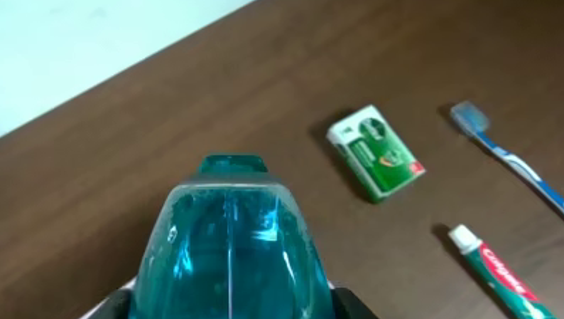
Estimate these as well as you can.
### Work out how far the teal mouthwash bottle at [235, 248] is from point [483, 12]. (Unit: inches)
roughly 24.2 in

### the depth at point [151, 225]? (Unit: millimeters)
roughly 445 mm

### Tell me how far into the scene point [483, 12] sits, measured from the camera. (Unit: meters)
roughly 0.597 m

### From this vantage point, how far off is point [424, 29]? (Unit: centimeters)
roughly 57.7 cm

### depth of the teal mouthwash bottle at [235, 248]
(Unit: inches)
roughly 3.1 in

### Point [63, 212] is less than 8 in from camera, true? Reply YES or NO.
NO

